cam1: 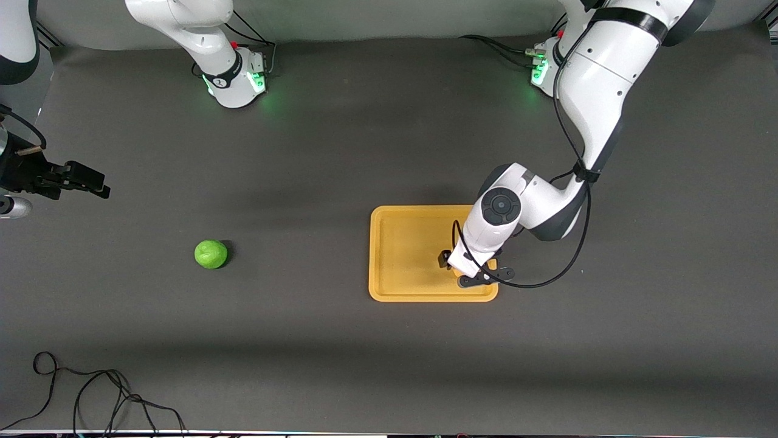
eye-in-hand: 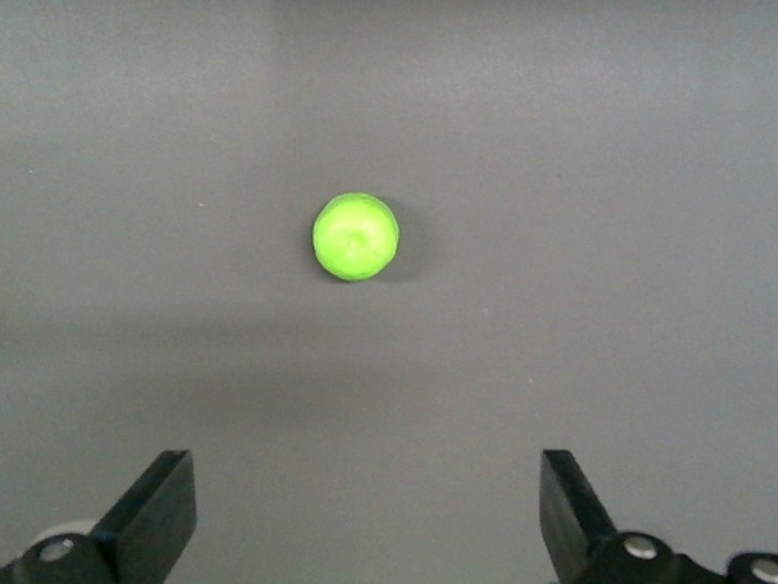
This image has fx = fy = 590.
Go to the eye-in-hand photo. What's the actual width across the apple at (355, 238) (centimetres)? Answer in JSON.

{"value_cm": 7.8}

